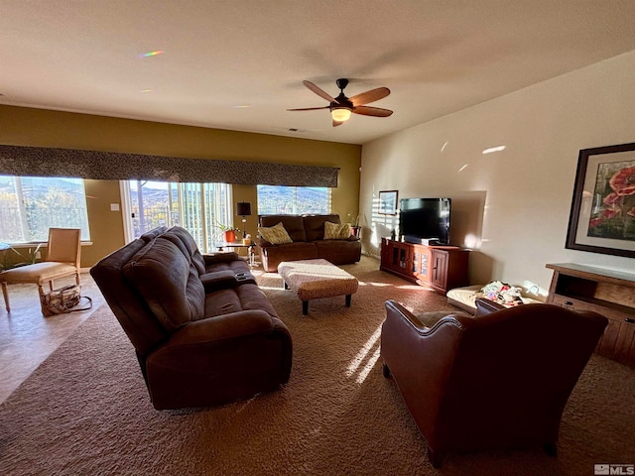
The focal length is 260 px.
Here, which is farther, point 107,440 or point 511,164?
point 511,164

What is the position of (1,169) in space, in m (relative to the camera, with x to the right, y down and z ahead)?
(-4.56, -0.99, 3.79)

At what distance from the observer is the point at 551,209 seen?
2.82 meters

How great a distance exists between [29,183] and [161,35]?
3.83 meters

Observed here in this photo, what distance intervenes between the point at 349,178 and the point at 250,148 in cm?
236

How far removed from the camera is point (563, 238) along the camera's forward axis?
2.73 meters

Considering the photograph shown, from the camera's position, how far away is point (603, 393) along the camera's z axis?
5.90ft

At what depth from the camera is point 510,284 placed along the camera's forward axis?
10.6 feet

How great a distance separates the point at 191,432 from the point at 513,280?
361 centimetres

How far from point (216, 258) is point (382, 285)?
2.40 m

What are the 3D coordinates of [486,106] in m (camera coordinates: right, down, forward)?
(2.21, -1.72, 3.44)

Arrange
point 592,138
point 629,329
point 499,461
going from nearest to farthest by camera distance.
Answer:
1. point 499,461
2. point 629,329
3. point 592,138

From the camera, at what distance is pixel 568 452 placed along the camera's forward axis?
136cm

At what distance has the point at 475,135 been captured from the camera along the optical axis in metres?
3.60

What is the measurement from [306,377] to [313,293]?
102cm

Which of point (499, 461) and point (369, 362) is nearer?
point (499, 461)

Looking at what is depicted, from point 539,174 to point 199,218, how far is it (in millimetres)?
5276

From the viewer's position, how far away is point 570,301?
237 centimetres

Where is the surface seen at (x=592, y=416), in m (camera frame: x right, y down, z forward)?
(1.68, 1.09, 1.60)

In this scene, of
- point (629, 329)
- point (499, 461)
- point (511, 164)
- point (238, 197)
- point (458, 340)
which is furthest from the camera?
point (238, 197)

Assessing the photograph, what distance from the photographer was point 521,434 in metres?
1.27

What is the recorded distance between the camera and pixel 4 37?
2.12m

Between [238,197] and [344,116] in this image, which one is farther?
[238,197]
